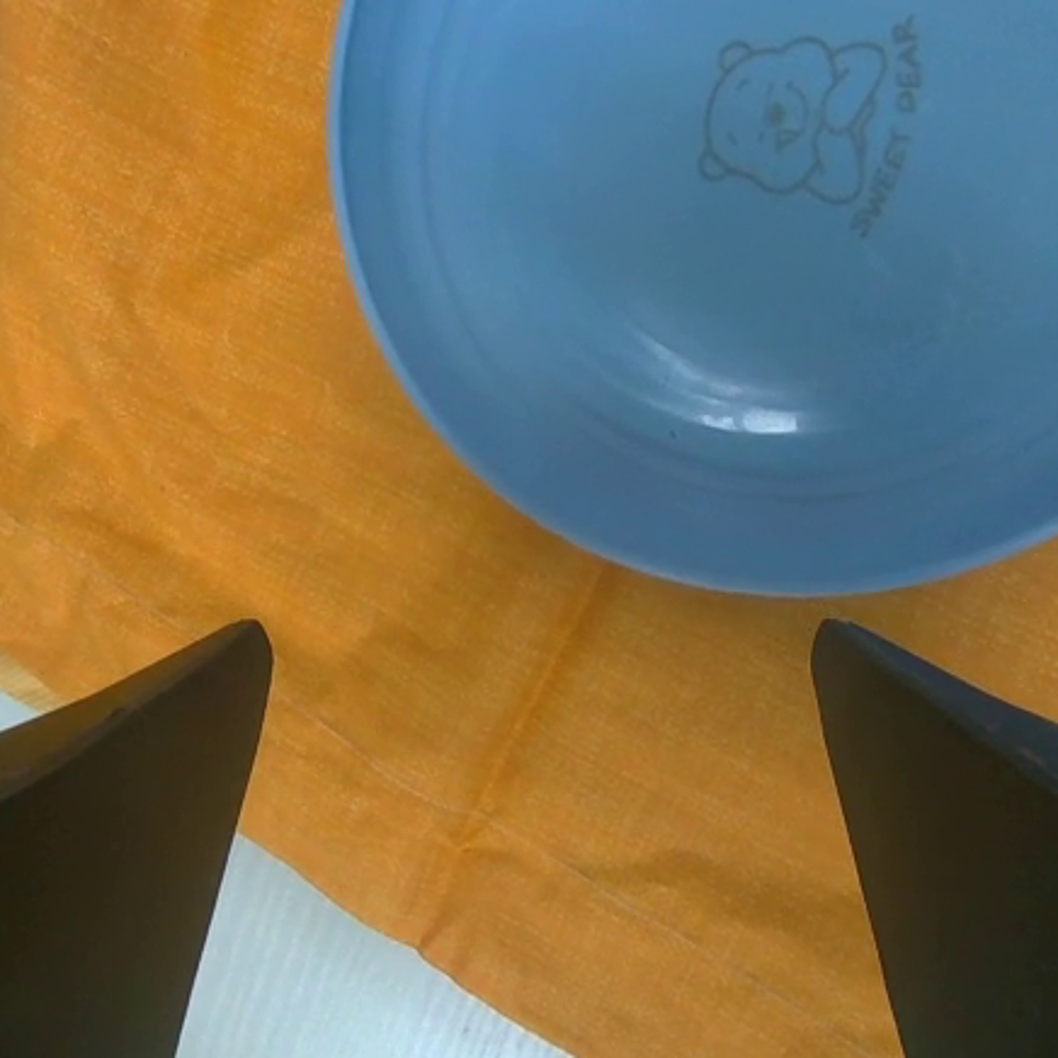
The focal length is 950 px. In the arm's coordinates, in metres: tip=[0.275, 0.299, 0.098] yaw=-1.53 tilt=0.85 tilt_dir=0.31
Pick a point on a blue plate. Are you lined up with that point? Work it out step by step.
Blue plate: pixel (816, 260)
Where the gripper would land if it went straight down: (632, 577)
Gap right in the picture ≈ 0.041 m
Gap up in the picture ≈ 0.070 m
Picture right, in the arm's axes = (cos(yaw), sin(yaw)) = (cos(-1.53), sin(-1.53)) = (0.041, -0.999)
Picture up, in the arm's axes = (-sin(yaw), cos(yaw)) = (0.999, 0.041)
Move = gap right · picture right + gap up · picture up = 0.041 · (0.041, -0.999) + 0.070 · (0.999, 0.041) = (0.072, -0.038) m
Goal = tip + move = (0.275, 0.299) + (0.072, -0.038) = (0.347, 0.261) m
Distance to move = √(0.072² + (-0.038)²) = 0.081 m
Lined up (within 0.02 m)? 0.081 ≥ 0.02, so no
